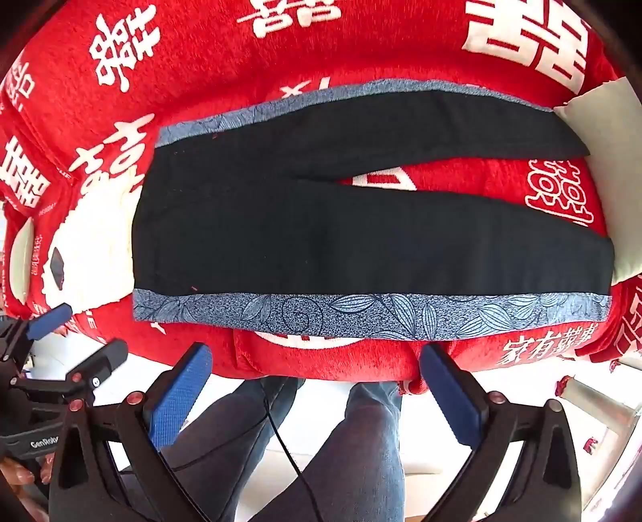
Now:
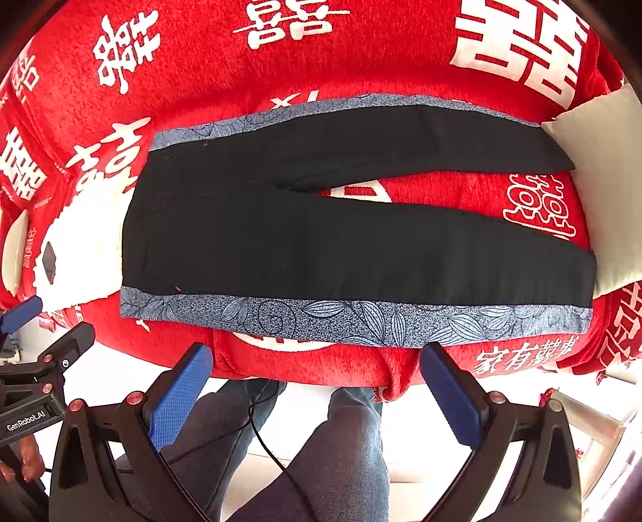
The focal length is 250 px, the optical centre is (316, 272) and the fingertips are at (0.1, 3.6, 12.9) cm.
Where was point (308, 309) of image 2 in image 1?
[335, 305]
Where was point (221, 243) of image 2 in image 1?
[237, 239]
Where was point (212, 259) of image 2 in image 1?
[229, 257]
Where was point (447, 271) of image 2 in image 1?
[475, 261]
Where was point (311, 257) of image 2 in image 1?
[336, 250]
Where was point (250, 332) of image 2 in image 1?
[274, 331]
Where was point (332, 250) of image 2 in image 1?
[357, 242]
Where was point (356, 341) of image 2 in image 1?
[386, 336]
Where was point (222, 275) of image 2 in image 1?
[240, 272]
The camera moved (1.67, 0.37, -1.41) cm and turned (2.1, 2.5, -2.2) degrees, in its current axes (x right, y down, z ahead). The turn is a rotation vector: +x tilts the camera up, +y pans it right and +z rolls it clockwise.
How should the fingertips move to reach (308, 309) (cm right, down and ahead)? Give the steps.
Match in image 1: (335, 305)
Lens distortion: small
Corrected for the turn = (335, 305) rotated by (-2.1, -2.5, 2.2) degrees = (323, 315)
Disparity in x = 323 - 308 = 15 px
Pixels from centre = 323 - 316 = 7 px
Depth = (focal length * move right - pixels from centre * move ahead) / disparity = (250 * 1.67 - 7 * (-1.41)) / 15 = (417.5 - (-9.87)) / 15 = 427.37 / 15 = 28.5 cm
Right of the camera = (x - centre x) * depth / focal length = (308 - 316) * 28.5 / 250 = -0.9 cm
Down from the camera = (y - centre y) * depth / focal length = (309 - 272) * 28.5 / 250 = 4.2 cm
Offset = (right, down, depth) - fingertips = (-0.9, 4.2, 28.5) - (0.1, 3.6, 12.9) = (-1.0, 0.6, 15.6) cm
If I closed now, would that point be between the fingertips? no
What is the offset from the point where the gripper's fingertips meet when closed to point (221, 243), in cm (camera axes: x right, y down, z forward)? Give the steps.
Match in image 1: (237, 239)
Lens distortion: small
Corrected for the turn = (237, 239) rotated by (-2.1, -2.5, 2.2) degrees = (226, 245)
Disparity in x = 226 - 221 = 5 px, too small to triangulate
Depth by eye ≈ 31.0 cm
Right of the camera ≈ -12.5 cm
Down from the camera ≈ -3.9 cm
Offset = (right, down, depth) - fingertips = (-12.5, -3.9, 31.0) - (0.1, 3.6, 12.9) = (-12.6, -7.5, 18.1) cm
If I closed now, would that point be between the fingertips? no
